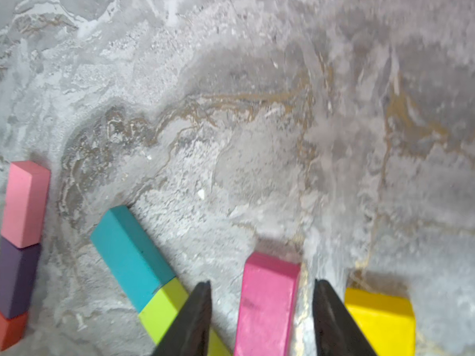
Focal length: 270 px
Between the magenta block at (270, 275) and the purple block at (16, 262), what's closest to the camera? The magenta block
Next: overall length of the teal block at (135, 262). 5.9 cm
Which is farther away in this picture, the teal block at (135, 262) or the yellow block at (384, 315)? The teal block
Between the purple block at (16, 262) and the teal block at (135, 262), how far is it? 12.9 cm
